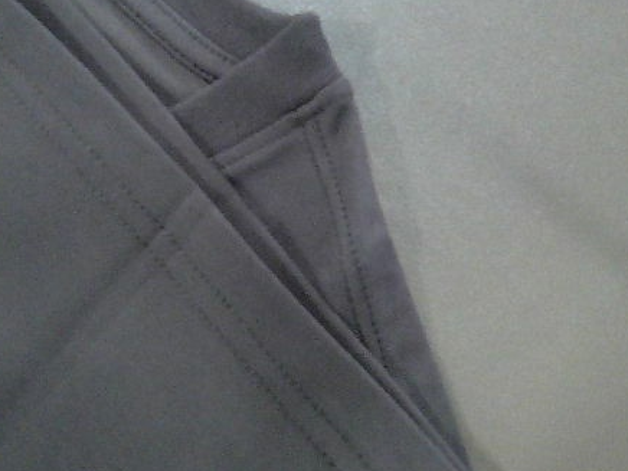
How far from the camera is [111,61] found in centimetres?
17.5

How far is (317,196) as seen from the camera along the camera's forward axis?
165 millimetres

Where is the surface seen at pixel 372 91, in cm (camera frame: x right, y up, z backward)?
(1.5, 3.7, -17.1)

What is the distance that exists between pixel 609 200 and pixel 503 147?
0.091 ft

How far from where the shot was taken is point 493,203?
0.164 m

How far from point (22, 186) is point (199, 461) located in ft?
0.278

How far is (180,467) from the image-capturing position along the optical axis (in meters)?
0.158

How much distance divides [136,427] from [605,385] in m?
0.111

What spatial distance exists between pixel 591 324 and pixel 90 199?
0.416ft

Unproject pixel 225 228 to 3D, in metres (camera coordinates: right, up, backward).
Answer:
(-0.022, 0.002, -0.166)

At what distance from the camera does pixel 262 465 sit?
157 mm

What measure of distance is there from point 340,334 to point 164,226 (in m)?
0.052

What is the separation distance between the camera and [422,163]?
0.167m

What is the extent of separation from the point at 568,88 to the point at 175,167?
0.099 metres

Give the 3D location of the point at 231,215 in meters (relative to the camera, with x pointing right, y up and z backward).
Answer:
(-0.021, 0.005, -0.166)

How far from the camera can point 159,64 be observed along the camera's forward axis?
174mm

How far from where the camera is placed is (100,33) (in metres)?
0.177

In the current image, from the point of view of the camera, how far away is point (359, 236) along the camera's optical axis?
162 mm
